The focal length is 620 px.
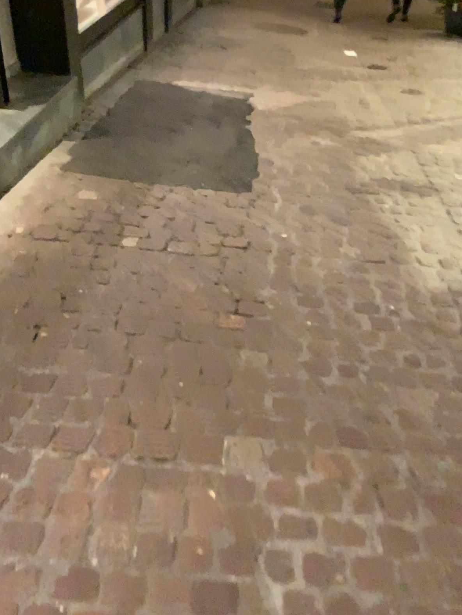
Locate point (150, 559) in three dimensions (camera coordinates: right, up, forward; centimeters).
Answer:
(-18, -55, 135)

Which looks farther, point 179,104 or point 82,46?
point 179,104

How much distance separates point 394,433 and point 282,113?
331 cm

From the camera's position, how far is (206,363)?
1968 millimetres

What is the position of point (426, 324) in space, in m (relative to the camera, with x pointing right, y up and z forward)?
(0.72, -0.06, 2.27)

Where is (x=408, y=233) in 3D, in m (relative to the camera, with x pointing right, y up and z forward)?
(0.85, 0.35, 2.93)

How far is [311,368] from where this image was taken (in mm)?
1988

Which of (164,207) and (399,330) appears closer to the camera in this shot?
(399,330)

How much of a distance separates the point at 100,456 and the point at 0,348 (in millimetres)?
581

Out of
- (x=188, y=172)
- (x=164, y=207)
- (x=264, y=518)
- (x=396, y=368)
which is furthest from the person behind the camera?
(x=188, y=172)

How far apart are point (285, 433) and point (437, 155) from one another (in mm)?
2886

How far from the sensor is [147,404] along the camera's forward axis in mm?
1775

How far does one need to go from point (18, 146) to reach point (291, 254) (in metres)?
1.48

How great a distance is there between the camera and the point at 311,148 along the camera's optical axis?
3.89m

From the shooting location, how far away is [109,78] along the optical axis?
15.9ft

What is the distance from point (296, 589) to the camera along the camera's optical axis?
4.35ft

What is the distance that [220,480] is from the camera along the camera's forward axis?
156 cm

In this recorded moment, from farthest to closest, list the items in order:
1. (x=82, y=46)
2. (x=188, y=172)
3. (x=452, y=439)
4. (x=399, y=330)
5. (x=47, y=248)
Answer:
1. (x=82, y=46)
2. (x=188, y=172)
3. (x=47, y=248)
4. (x=399, y=330)
5. (x=452, y=439)

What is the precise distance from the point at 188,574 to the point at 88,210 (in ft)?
6.33

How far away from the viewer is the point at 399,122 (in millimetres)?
4572

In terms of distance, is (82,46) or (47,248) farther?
(82,46)

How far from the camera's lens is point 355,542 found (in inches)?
56.4

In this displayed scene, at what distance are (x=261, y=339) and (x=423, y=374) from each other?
0.55 meters
